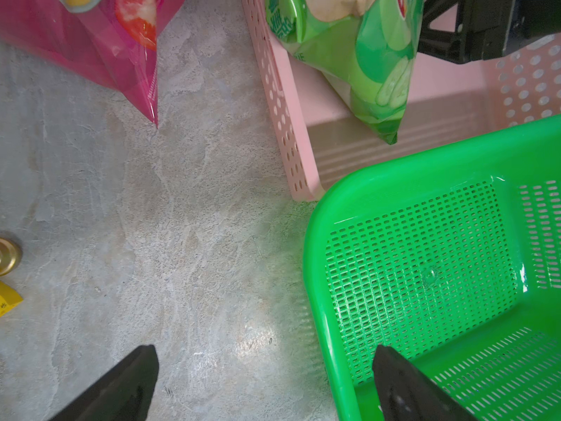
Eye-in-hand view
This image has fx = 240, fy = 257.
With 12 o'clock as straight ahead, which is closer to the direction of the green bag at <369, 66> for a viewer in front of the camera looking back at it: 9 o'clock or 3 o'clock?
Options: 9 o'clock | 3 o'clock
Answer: 9 o'clock
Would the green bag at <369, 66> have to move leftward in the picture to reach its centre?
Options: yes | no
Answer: yes
